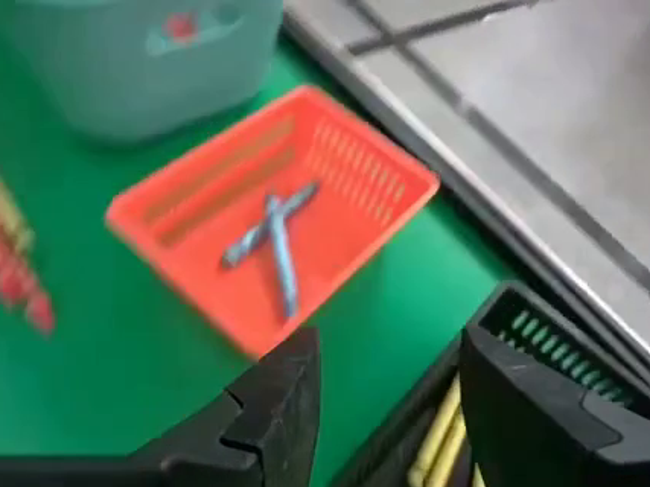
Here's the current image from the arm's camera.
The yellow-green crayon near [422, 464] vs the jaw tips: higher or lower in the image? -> The yellow-green crayon near [422, 464] is lower in the image.
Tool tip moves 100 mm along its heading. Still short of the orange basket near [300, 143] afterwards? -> Yes
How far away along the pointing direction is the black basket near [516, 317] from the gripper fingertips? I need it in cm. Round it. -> The forward offset of the black basket near [516, 317] from the gripper's fingertips along the gripper's pointing direction is 16 cm.
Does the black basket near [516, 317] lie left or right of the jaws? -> From the hand's current position, the black basket near [516, 317] is to the right.
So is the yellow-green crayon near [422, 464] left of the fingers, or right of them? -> To line up with the yellow-green crayon near [422, 464], the gripper must shift right.
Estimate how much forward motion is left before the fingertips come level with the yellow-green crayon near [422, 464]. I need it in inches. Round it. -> Depth-wise, along the approach, the yellow-green crayon near [422, 464] lies in front of the fingers by 4 in.
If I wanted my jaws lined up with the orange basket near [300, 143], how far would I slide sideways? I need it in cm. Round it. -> The left/right gap between the gripper fingers and the orange basket near [300, 143] measures 5 cm to the left.
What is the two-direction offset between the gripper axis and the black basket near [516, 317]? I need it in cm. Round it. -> To line the gripper up with the black basket near [516, 317] in its own frame, it should move 8 cm to the right and 7 cm down.
